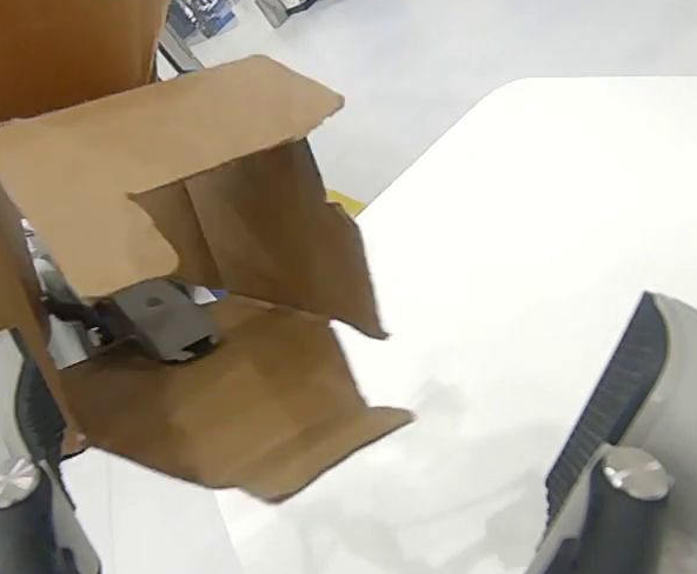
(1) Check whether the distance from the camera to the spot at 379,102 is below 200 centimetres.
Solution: No
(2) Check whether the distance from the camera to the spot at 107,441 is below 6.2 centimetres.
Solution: No
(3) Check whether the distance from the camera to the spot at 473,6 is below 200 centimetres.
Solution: No
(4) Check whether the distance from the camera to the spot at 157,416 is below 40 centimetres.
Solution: Yes
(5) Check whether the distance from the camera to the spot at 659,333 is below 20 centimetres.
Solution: Yes
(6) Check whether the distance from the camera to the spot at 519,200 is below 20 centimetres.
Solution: No
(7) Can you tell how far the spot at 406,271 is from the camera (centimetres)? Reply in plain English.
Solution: 59.6 centimetres or so.
